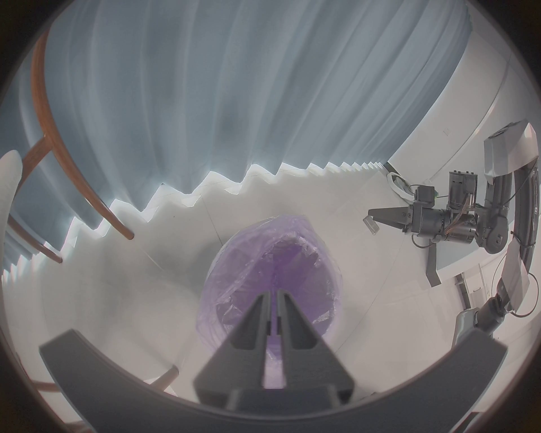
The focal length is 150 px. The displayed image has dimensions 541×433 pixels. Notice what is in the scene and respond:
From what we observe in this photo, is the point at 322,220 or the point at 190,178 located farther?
the point at 322,220

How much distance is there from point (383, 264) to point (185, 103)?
1042mm

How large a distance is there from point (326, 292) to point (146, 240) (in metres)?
0.532

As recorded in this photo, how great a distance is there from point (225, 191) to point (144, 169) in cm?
31.9

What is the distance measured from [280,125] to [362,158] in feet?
3.029

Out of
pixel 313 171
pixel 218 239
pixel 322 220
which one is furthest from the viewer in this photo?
pixel 313 171

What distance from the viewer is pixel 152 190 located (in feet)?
1.387

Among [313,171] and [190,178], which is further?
[313,171]

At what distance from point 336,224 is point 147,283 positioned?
2.631 ft

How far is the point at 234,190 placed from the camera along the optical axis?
2.016ft

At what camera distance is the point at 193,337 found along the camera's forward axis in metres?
0.293

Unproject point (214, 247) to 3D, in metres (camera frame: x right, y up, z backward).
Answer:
(-0.184, -0.101, -0.457)

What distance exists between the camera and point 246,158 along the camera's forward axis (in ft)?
1.672

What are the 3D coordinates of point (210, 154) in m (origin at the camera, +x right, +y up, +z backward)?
(-0.224, 0.233, -0.500)

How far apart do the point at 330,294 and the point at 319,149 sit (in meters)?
0.722

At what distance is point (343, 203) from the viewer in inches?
31.79

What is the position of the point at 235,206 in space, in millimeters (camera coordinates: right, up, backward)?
(-136, 41, -572)

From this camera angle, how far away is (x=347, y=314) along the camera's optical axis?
453 mm

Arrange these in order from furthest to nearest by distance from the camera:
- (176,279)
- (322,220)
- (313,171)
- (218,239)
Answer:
(313,171)
(322,220)
(218,239)
(176,279)

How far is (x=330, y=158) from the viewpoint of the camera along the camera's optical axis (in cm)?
83.2

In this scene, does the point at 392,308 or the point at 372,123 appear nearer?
the point at 392,308

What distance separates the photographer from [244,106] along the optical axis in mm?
364

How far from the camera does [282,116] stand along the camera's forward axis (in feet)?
1.612
